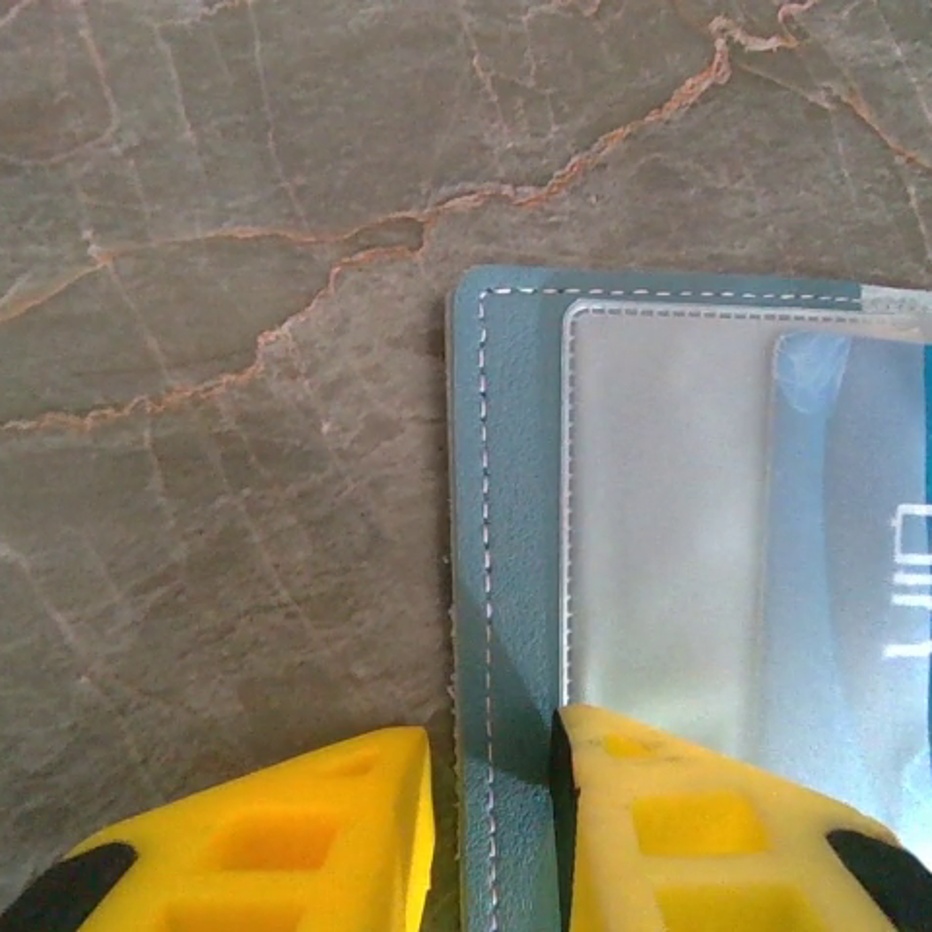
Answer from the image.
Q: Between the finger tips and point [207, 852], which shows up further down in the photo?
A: point [207, 852]
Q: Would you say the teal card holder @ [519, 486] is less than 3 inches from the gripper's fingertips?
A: yes
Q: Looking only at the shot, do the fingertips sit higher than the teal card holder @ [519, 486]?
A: no
